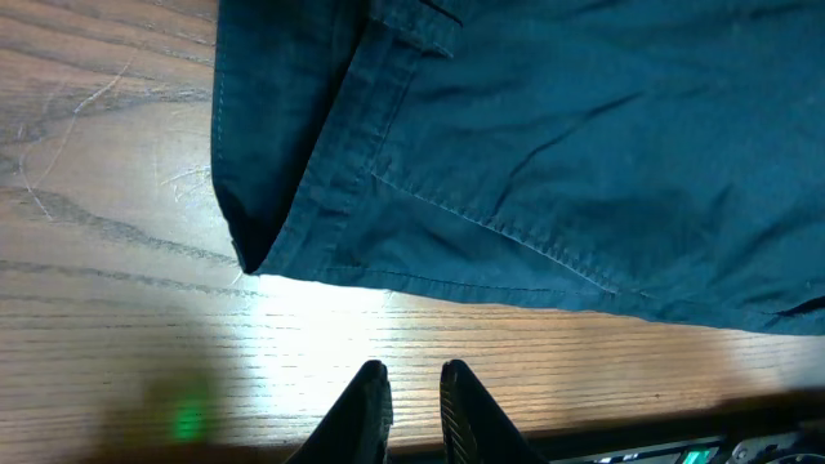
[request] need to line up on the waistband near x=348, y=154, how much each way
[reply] left 2.5 centimeters; up 2.9 centimeters
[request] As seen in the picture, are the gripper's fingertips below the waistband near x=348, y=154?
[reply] yes
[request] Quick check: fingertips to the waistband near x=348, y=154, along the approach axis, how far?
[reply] 8.7 centimeters
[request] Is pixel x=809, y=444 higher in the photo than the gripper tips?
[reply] no
